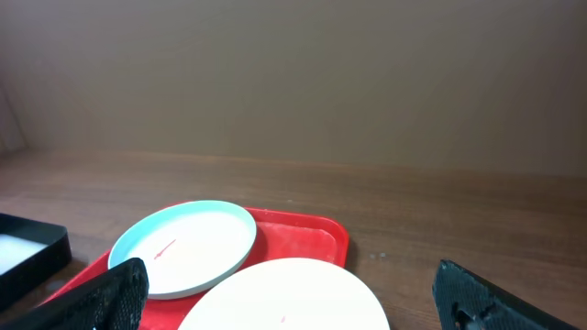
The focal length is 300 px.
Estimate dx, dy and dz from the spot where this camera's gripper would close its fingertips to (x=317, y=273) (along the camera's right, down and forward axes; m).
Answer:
(0.029, 0.081, 0.219)

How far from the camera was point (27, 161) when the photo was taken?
0.757 meters

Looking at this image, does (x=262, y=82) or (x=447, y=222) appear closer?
(x=447, y=222)

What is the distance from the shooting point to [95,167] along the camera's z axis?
27.23 inches

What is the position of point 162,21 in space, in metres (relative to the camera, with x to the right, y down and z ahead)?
(-0.262, -0.292, 0.605)

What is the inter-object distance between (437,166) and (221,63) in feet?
1.571

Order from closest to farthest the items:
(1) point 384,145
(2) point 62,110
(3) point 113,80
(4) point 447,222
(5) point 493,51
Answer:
(4) point 447,222
(5) point 493,51
(1) point 384,145
(3) point 113,80
(2) point 62,110

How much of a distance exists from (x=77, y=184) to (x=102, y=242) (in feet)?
0.859

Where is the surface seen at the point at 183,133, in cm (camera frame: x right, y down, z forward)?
(-25.5, -7.3, 70.8)

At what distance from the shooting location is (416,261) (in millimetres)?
357

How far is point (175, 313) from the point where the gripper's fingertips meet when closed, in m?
0.271

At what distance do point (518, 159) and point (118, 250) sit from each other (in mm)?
662

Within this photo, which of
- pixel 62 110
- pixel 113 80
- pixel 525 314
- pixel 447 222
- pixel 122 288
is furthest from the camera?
pixel 62 110

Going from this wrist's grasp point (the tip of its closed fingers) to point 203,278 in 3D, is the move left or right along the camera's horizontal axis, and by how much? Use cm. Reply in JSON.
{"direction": "left", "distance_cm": 10.2}

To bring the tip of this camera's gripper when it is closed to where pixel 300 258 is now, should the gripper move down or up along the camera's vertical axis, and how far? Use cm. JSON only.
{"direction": "down", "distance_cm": 7.0}

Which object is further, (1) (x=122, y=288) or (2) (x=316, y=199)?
(2) (x=316, y=199)

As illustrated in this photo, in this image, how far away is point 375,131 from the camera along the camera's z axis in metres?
0.582

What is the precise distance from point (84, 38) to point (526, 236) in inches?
35.95

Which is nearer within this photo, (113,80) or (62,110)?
(113,80)

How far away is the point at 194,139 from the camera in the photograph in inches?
27.85

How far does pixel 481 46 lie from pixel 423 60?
0.289 feet

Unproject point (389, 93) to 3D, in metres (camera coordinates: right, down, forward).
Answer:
(0.181, -0.129, 0.546)

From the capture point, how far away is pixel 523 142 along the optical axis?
1.701 ft

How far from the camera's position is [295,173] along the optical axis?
23.61 inches

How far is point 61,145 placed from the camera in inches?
33.16

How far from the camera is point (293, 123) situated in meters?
0.621

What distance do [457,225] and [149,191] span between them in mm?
528
